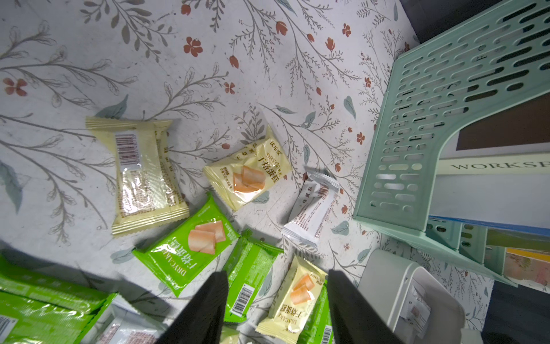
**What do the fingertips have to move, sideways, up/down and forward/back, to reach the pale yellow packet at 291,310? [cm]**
Travel 1.8 cm right, 13.3 cm down and 6.2 cm forward.

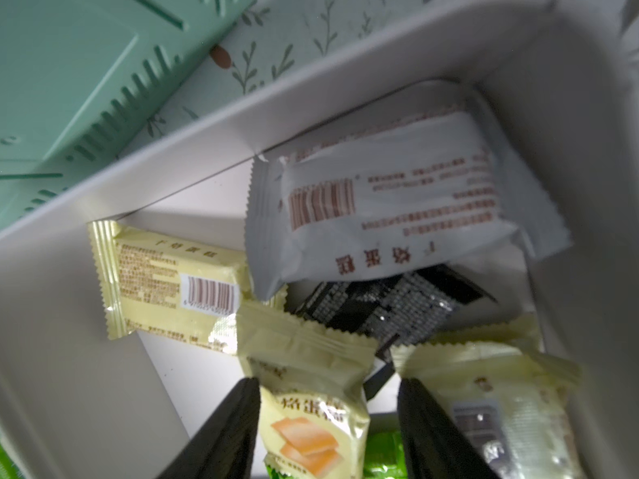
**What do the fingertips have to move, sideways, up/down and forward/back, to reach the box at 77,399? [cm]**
Travel 10.6 cm left, 1.9 cm down and 0.9 cm forward.

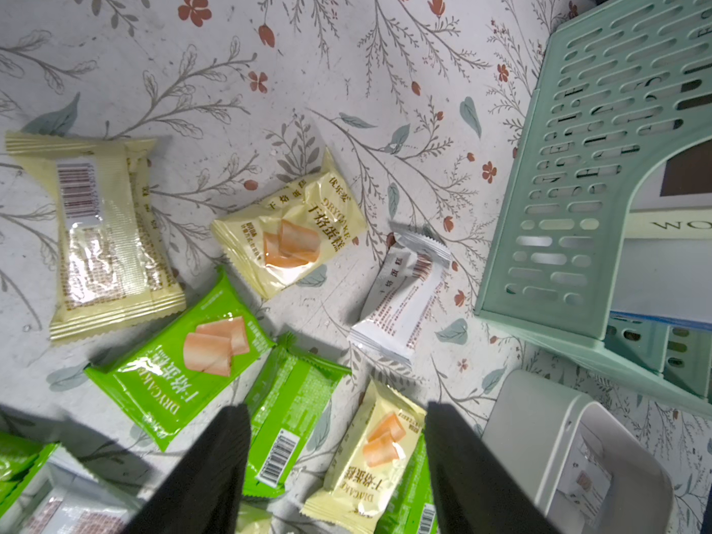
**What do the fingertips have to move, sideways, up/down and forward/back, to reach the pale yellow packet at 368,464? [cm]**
Travel 2.3 cm right, 13.0 cm down and 6.5 cm forward.

